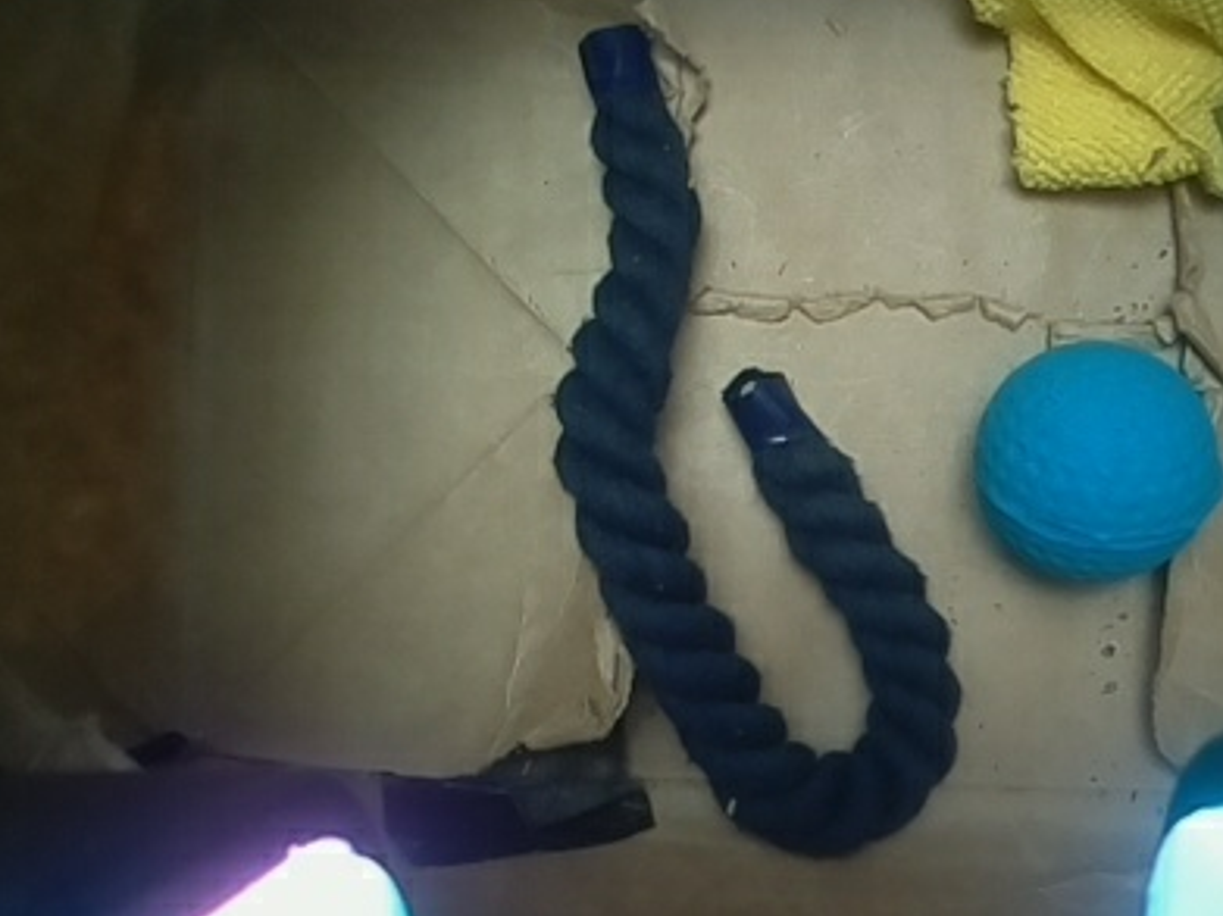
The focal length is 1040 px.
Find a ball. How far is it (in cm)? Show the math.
Location: (1099, 467)
Endpoints: (1099, 342), (1099, 583)
Size in pixels = 583 - 342 = 241 px
Real size: about 4.1 cm
Distance from the camera = focal length * real size / size in pixels = 1040 * 4.1 / 241 = 17.7 cm
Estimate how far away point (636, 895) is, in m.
0.194
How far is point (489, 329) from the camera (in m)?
0.210
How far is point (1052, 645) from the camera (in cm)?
19.8
